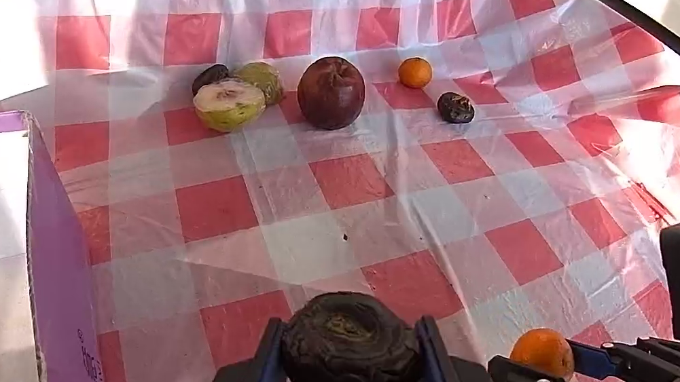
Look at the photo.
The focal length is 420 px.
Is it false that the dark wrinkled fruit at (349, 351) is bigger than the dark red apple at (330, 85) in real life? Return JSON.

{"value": "yes"}

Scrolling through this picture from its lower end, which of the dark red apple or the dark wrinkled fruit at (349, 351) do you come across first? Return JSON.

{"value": "the dark wrinkled fruit"}

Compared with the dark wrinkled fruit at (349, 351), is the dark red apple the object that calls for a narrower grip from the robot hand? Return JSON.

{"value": "no"}

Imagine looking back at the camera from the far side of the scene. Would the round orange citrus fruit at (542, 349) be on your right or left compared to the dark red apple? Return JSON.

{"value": "left"}

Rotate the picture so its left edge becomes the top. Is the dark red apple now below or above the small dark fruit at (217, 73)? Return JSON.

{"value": "below"}

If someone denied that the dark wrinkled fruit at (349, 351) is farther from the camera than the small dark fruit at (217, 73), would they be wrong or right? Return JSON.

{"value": "right"}

